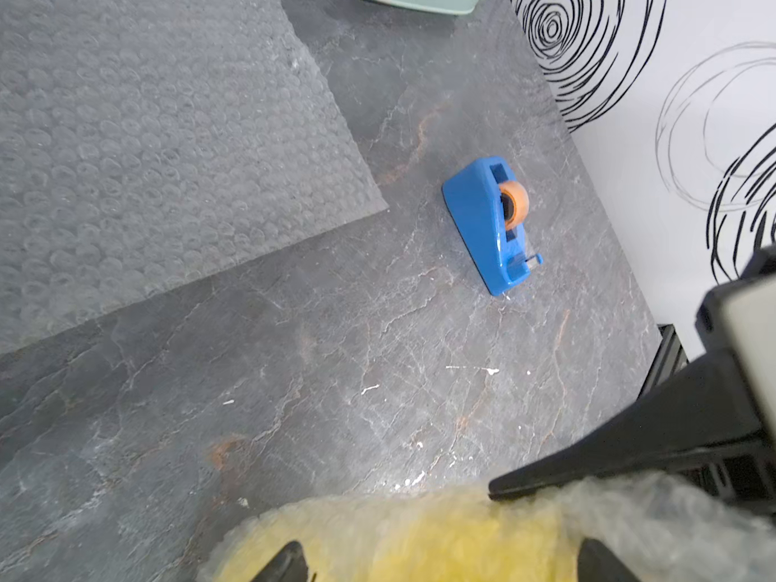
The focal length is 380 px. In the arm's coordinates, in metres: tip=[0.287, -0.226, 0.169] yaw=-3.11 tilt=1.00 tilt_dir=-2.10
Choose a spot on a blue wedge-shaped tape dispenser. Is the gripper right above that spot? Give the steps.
Blue wedge-shaped tape dispenser: pixel (489, 227)
Going straight down, the gripper lands at: (260, 512)
Offset right in the picture ≈ 0.161 m
Offset up in the picture ≈ 0.224 m
Picture right, in the arm's axes = (cos(yaw), sin(yaw)) = (cos(-3.11), sin(-3.11)) = (-1.000, -0.032)
Picture up, in the arm's axes = (-sin(yaw), cos(yaw)) = (0.032, -1.000)
Move = offset right × picture right + offset up × picture up = 0.161 × (-1.000, -0.032) + 0.224 × (0.032, -1.000) = (-0.154, -0.229) m
Goal = tip + move = (0.287, -0.226) + (-0.154, -0.229) = (0.133, -0.455) m
Distance to move = √((-0.154)² + (-0.229)²) = 0.276 m
Lined up (within 0.02 m)? 0.276 ≥ 0.02, so no
